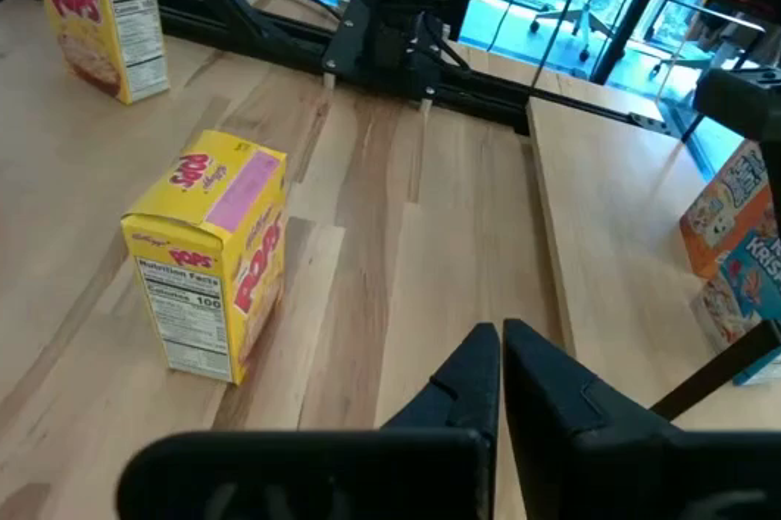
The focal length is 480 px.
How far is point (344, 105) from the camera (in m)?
0.499
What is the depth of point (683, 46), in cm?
323.0
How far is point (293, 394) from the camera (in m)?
0.284
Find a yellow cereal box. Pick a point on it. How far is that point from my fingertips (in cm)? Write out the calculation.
Where the fingertips would meet: at (503, 337), depth ≈ 10.9 cm
Yellow cereal box: at (105, 21), depth ≈ 35.5 cm
Ahead = object depth − fingertip depth = 35.5 − 10.9 = 24.6 cm
Right of the fingertips ≈ -27.6 cm
Down from the fingertips ≈ -19.6 cm
Total distance = √(ahead² + right² + down²) = √(24.6² + (-27.6)² + (-19.6)²) = 41.8 cm
